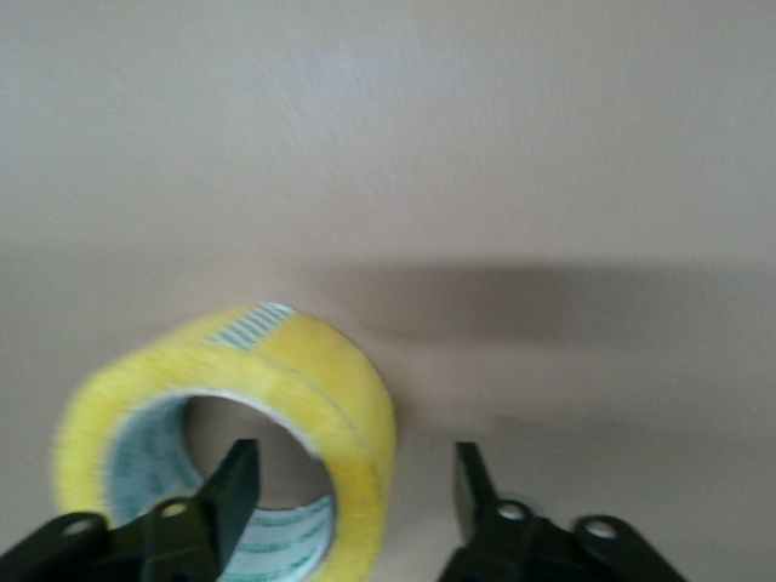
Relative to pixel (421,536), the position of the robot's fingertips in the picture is higher.
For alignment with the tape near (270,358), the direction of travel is left.
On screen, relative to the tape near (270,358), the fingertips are lower.
